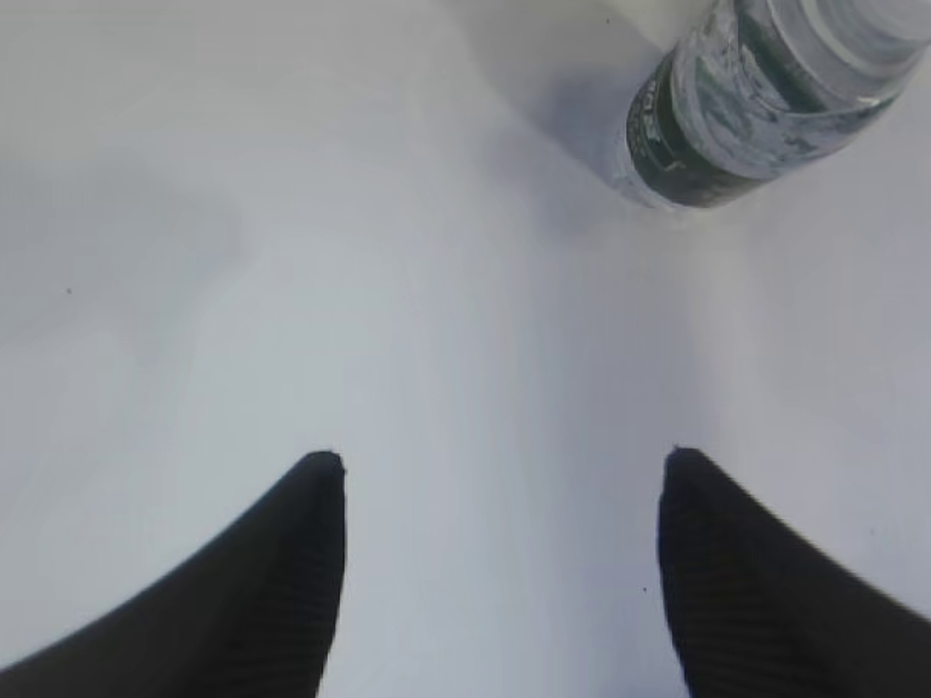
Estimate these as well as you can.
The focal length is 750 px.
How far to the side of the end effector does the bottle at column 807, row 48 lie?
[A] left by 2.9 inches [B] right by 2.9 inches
[B] right by 2.9 inches
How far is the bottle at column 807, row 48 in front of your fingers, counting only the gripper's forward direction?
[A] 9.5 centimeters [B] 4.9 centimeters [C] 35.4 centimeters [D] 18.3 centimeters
[A] 9.5 centimeters
